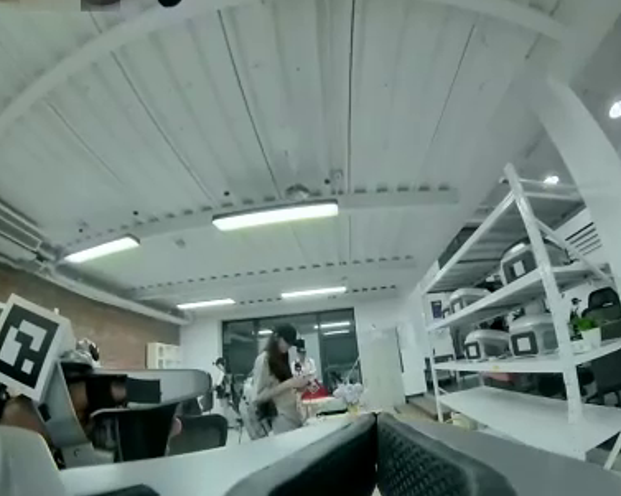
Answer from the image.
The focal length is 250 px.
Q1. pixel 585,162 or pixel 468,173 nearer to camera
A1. pixel 585,162

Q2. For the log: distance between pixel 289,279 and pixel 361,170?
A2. 2.60 m

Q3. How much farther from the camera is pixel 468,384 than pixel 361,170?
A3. 1.41 m

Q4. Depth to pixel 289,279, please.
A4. 4.45 m

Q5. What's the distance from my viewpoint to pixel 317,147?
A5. 2.14 m

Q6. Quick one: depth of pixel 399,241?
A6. 3.63 m

